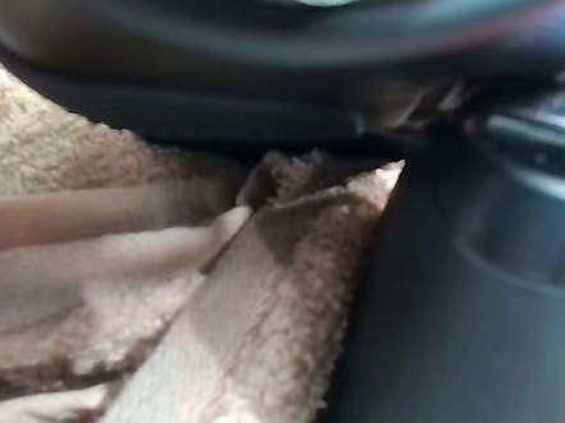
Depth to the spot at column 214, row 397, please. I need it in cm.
About 6.0 centimetres.

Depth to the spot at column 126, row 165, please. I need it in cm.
About 8.2 centimetres.

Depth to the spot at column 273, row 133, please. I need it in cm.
About 6.9 centimetres.

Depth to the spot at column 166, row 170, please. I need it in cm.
About 8.3 centimetres.

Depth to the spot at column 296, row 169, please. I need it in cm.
About 7.4 centimetres.

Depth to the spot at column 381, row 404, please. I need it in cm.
About 5.9 centimetres.

